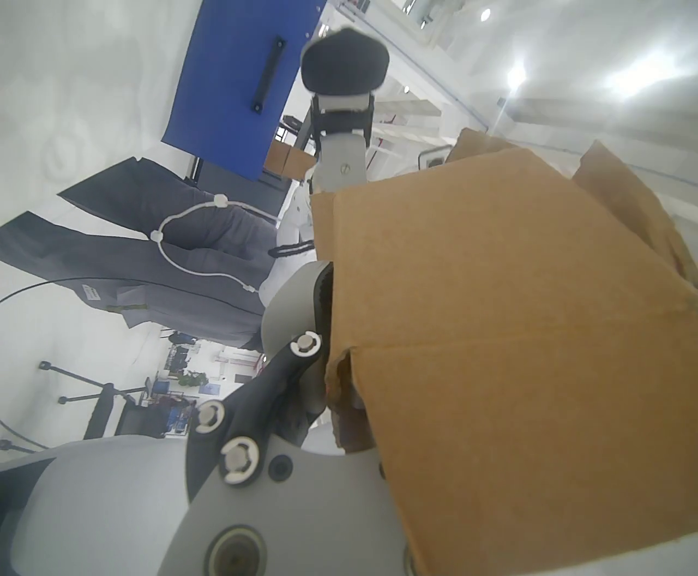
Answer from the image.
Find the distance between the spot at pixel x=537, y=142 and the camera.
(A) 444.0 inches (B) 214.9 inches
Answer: B
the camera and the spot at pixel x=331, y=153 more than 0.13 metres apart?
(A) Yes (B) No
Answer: A
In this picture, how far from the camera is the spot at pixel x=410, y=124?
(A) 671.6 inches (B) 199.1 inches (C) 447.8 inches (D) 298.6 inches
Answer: D
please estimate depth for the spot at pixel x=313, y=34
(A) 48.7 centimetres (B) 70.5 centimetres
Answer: A
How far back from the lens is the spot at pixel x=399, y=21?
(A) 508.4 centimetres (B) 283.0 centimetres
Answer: A
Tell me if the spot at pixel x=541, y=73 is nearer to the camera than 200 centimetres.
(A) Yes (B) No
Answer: B
